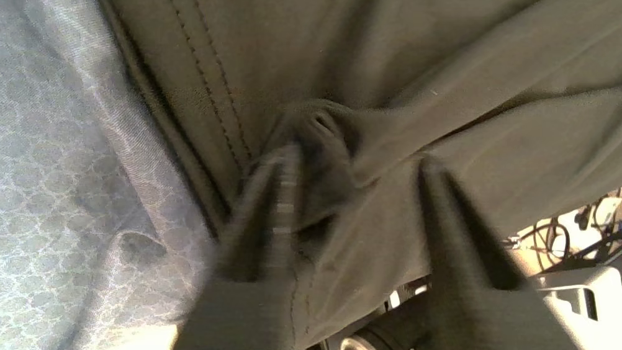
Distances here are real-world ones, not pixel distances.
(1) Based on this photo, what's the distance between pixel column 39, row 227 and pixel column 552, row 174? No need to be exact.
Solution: 25 centimeters
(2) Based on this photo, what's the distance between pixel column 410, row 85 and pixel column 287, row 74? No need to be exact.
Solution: 5 centimeters
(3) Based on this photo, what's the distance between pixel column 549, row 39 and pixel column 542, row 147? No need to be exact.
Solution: 6 centimeters
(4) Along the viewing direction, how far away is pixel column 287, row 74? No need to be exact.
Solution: 14 centimeters
